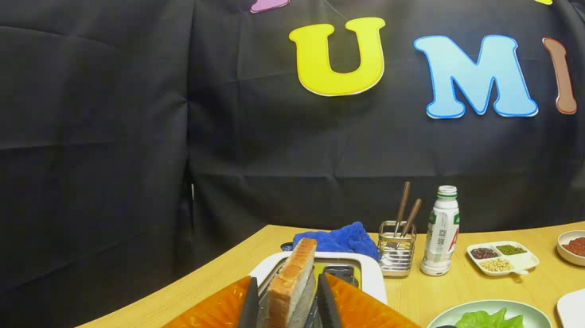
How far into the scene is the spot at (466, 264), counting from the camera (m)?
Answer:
The camera is 0.468 m from the spot at (466, 264).
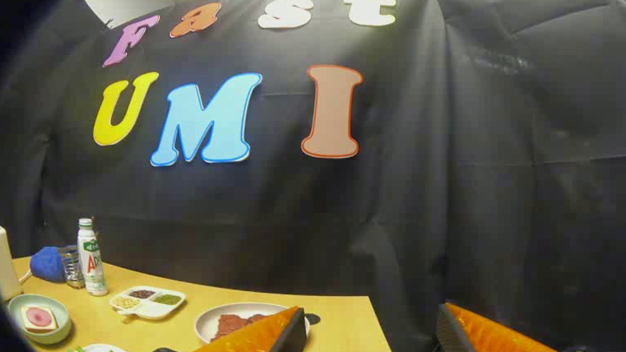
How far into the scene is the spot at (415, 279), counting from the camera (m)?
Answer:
The camera is 0.558 m from the spot at (415, 279).
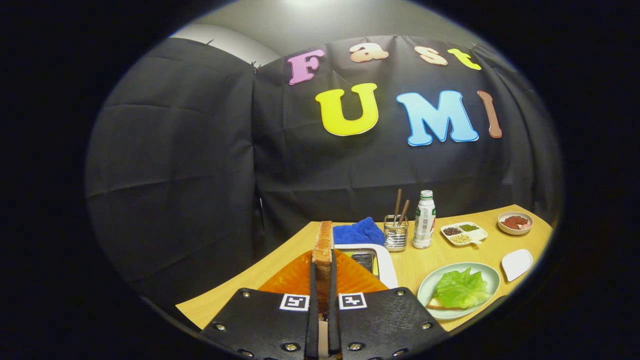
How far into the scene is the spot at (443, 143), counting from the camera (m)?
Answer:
The camera is 0.581 m from the spot at (443, 143).
